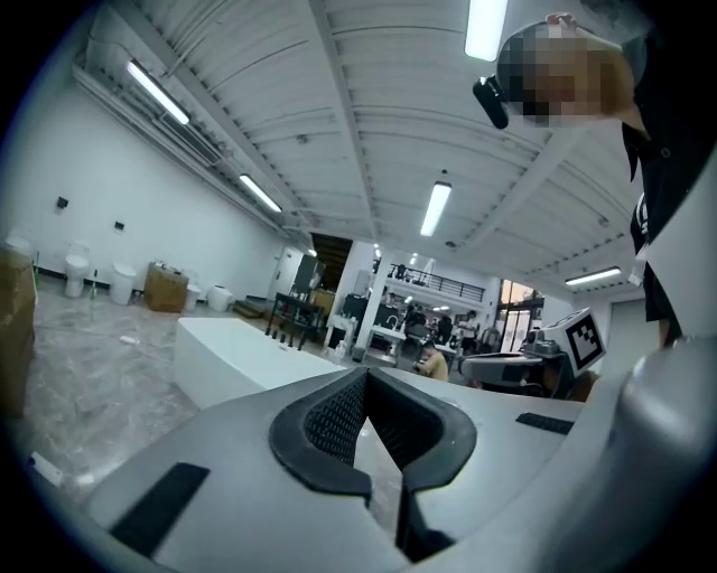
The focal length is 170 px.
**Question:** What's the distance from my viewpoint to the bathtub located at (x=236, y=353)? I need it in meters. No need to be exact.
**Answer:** 1.0

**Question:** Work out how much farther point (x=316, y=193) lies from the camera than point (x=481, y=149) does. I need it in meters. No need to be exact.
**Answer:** 1.8

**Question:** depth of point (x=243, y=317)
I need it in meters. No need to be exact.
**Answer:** 3.7

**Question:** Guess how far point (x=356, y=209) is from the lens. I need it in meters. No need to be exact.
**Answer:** 3.3

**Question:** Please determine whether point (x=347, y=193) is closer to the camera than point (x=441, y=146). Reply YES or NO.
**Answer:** NO

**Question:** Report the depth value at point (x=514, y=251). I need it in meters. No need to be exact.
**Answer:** 2.7

